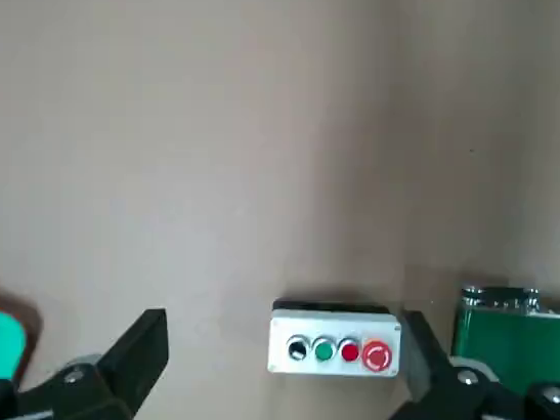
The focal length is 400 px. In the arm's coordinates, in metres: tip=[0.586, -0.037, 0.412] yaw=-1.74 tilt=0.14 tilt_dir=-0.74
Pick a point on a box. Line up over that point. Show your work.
Box: at (333, 342)
Going straight down, the gripper lands at: (284, 221)
Offset right in the picture: about 0.060 m
Offset up in the picture: about -0.149 m
Picture right, in the arm's axes = (cos(yaw), sin(yaw)) = (cos(-1.74), sin(-1.74)) = (-0.168, -0.986)
Picture up, in the arm's axes = (-sin(yaw), cos(yaw)) = (0.986, -0.168)
Move = offset right * picture right + offset up * picture up = 0.060 * (-0.168, -0.986) + (-0.149) * (0.986, -0.168) = (-0.157, -0.034) m
Target = tip + move = (0.586, -0.037) + (-0.157, -0.034) = (0.429, -0.071) m
Length of the move = sqrt((-0.157)^2 + (-0.034)^2) = 0.161 m
Lined up already (within 0.02 m)? 0.161 >= 0.02, so no
